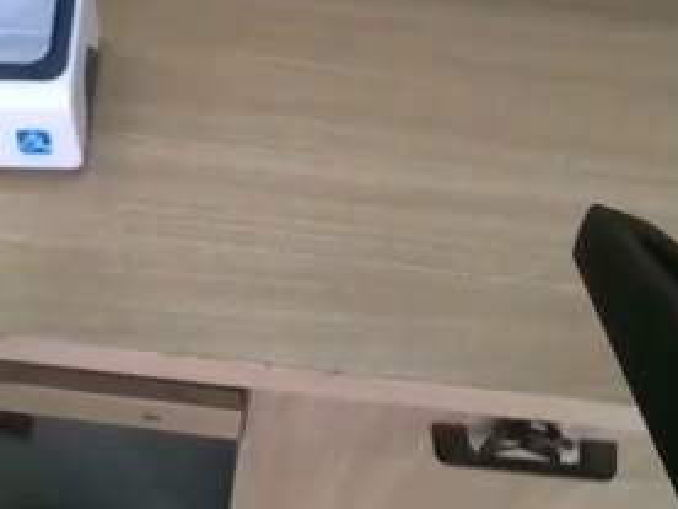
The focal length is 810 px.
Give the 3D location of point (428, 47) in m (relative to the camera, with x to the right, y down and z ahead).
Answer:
(0.055, -0.134, 0.540)

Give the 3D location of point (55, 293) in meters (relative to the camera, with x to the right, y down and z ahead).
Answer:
(-0.145, 0.020, 0.392)

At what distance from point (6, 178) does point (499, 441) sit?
1.049ft

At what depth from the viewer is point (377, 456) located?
0.549 metres

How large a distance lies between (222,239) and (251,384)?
0.080 m

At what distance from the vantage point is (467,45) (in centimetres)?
54.8

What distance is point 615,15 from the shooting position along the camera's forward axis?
23.17 inches

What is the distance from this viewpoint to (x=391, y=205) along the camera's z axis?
1.526ft

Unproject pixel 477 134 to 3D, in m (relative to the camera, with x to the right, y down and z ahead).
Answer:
(0.081, -0.073, 0.508)

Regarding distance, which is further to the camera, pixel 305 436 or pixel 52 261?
pixel 305 436

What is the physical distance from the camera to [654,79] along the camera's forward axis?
56.1cm

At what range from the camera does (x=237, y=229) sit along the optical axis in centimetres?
43.5

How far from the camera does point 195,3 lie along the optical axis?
0.524 meters

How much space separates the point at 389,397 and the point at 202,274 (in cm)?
11.7

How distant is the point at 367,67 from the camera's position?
521 mm

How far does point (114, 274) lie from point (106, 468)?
2.347 feet

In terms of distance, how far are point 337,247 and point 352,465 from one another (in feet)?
0.646

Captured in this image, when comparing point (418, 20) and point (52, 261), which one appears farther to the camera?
point (418, 20)

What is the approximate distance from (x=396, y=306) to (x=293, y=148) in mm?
115

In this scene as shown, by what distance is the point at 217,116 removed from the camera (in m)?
0.476
